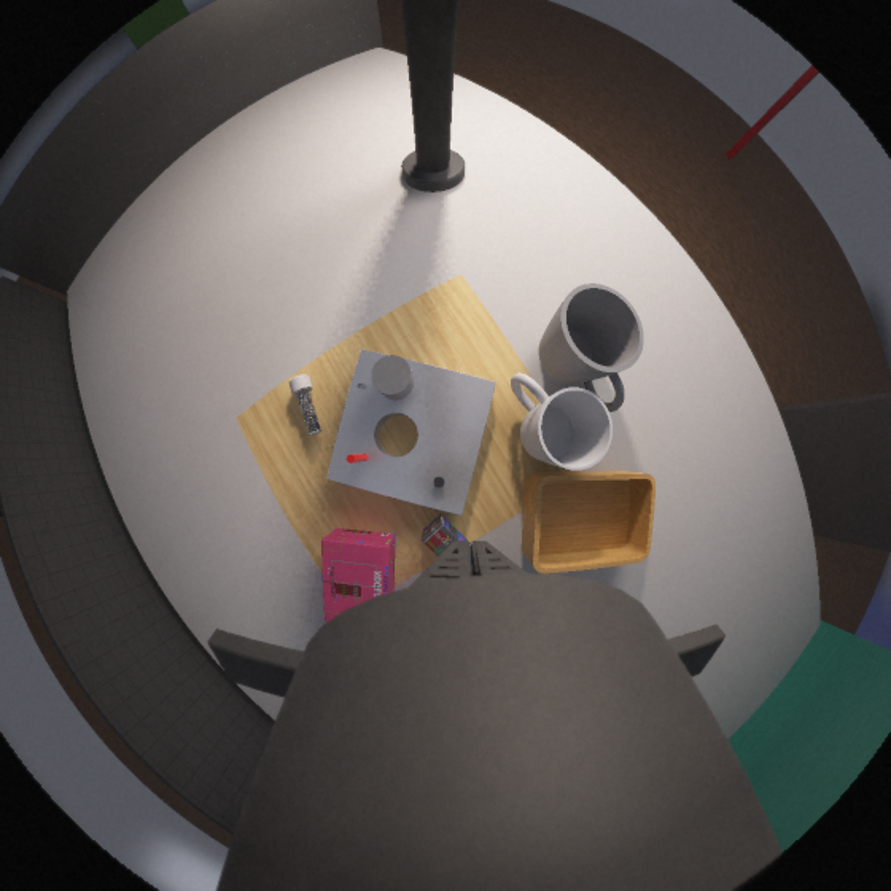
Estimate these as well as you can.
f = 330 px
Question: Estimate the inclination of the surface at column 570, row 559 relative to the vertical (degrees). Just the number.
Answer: 4

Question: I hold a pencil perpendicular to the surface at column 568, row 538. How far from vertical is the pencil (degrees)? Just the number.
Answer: 0

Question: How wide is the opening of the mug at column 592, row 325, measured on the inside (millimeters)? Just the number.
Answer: 78

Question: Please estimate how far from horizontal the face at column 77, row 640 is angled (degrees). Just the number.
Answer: 90

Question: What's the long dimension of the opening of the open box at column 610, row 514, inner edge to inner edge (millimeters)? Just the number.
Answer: 131

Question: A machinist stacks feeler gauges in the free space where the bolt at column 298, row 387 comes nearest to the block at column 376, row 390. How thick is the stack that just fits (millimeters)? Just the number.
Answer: 23

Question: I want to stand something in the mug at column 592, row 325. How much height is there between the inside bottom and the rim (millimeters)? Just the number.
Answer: 94

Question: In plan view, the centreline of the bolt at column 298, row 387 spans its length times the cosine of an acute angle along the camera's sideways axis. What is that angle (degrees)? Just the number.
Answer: 69

